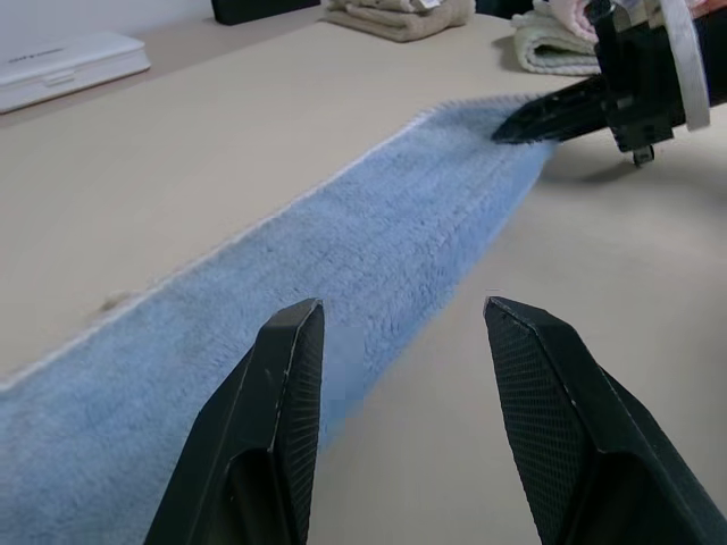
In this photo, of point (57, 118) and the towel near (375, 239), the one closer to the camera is the towel near (375, 239).
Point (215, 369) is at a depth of 165 millimeters.
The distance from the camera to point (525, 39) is 428 millimeters.
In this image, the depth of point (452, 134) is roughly 296 millimeters.
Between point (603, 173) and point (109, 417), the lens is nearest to point (109, 417).
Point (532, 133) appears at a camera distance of 269 millimeters.
